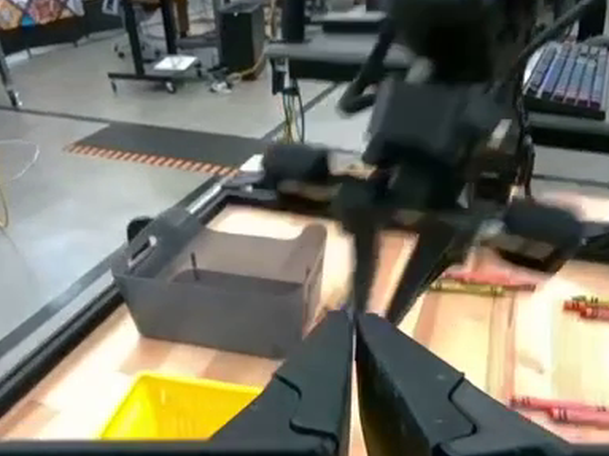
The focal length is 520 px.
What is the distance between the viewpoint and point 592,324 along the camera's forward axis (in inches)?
20.59

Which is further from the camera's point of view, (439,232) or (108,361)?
(108,361)

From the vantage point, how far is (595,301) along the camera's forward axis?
1.796ft

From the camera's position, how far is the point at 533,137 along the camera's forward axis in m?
0.880

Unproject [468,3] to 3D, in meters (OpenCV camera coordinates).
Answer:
(0.081, -0.111, 0.258)

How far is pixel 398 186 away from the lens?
0.293 m

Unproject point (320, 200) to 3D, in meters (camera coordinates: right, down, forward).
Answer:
(0.011, -0.018, 0.355)

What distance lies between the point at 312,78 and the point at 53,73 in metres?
4.667

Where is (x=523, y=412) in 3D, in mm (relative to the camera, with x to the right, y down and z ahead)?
(187, 157, 430)

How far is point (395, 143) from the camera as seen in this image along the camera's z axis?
264 millimetres

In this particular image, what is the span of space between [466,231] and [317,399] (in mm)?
236

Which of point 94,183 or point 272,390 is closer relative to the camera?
point 272,390

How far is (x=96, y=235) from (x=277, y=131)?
57.98 inches

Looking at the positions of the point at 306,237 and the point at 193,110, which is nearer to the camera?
the point at 306,237

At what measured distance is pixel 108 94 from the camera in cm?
424.1

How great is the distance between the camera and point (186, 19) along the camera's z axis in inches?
190.71

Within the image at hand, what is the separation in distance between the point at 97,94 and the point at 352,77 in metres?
3.788

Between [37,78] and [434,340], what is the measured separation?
5161 mm

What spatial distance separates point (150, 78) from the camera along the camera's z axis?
171.91 inches

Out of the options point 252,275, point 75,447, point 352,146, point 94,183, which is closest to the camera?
point 75,447

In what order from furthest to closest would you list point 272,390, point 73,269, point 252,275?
1. point 73,269
2. point 252,275
3. point 272,390

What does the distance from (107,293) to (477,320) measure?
0.402m

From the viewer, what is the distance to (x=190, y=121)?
3.641m
